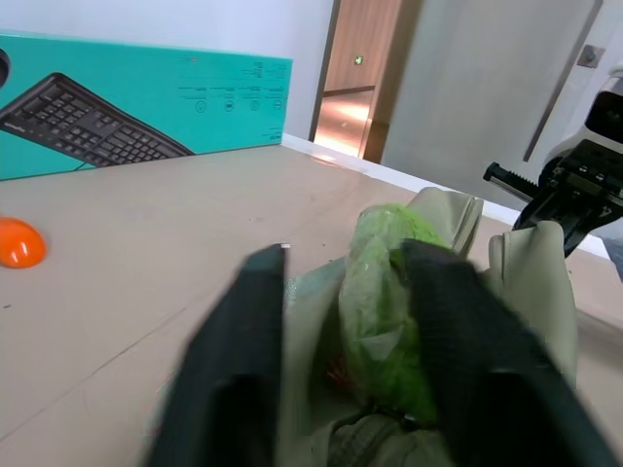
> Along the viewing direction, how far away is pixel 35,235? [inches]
13.1
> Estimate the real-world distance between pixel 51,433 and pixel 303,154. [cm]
61.2
